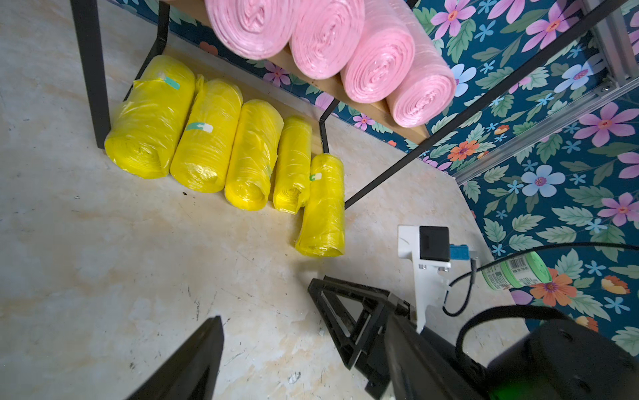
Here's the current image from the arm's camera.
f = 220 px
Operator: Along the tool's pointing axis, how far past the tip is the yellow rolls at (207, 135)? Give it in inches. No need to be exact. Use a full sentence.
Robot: Looking down the gripper's axis, the fingertips are behind the yellow rolls at (207, 135) by 7 in.
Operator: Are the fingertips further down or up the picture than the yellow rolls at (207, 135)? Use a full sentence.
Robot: The fingertips are further down in the picture.
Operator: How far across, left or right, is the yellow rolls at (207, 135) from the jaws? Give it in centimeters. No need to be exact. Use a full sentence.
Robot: The off-center distance of the yellow rolls at (207, 135) from the gripper centerline is 11 cm to the left.
